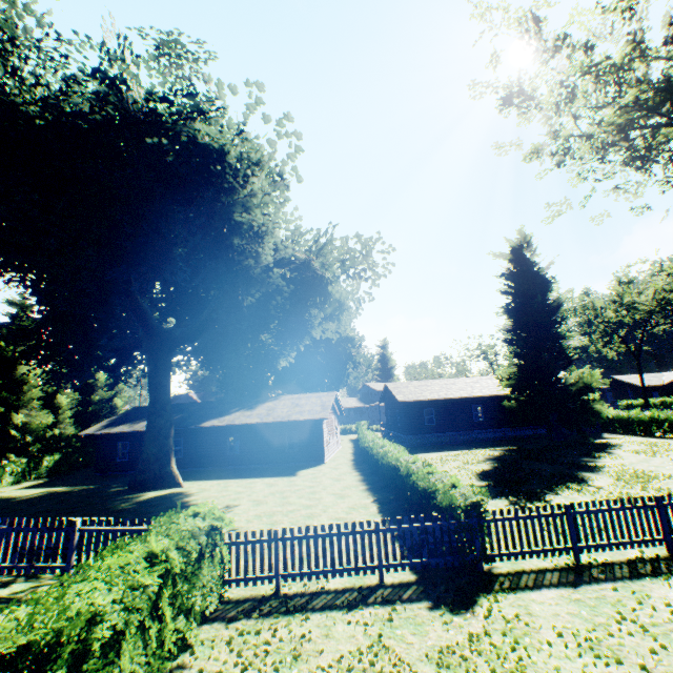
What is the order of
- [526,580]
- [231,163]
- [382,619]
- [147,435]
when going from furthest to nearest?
[147,435]
[231,163]
[526,580]
[382,619]

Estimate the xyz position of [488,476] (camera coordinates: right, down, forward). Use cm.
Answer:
(820, 757, 1816)

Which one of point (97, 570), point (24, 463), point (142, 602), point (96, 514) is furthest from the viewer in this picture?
point (24, 463)

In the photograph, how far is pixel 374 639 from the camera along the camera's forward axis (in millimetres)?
6133

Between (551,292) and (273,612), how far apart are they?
3285 cm

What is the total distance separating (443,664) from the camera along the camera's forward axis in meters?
5.49

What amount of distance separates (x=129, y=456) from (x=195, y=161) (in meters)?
25.1

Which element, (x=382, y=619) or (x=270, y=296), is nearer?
(x=382, y=619)

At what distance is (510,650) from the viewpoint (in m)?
5.69

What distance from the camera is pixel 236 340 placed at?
961 inches

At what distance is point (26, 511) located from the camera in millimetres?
17891

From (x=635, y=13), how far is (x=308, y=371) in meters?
41.9

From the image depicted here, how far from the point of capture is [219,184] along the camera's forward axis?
16.9m

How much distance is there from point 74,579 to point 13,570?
17.2 ft

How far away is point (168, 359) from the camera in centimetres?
2333

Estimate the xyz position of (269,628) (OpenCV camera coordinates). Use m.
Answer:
(-1.33, 5.83, 6.72)

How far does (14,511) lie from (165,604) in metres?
19.8

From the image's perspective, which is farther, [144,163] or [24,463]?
[24,463]

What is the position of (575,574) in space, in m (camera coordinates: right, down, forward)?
(5.65, 5.62, 7.95)

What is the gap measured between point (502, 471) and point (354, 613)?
15.6 m

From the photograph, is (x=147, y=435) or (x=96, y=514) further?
(x=147, y=435)

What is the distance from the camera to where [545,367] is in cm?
3077

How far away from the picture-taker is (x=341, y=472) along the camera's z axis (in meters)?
22.6
